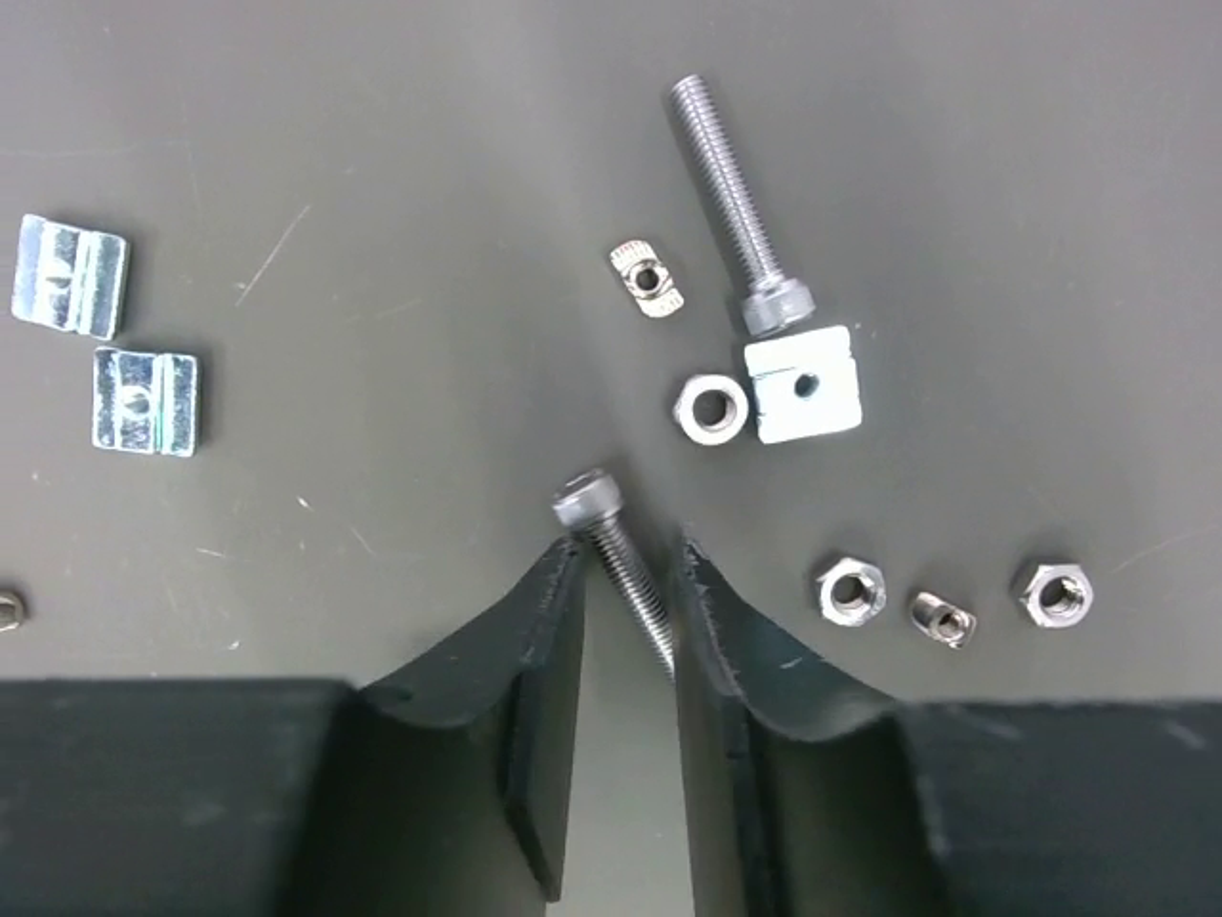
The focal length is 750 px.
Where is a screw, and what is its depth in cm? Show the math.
Position in the image: (778, 304)
Endpoints: (702, 80), (785, 328)
Apparent size = sqrt((785 - 702)^2 + (328 - 80)^2) = 262 px
Physical size ≈ 4.8 cm
Distance = focal length * physical size / apparent size = 750 * 4.8 / 262 = 13.7 cm
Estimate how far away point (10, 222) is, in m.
0.142
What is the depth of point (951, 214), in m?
0.141
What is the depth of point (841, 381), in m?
0.141
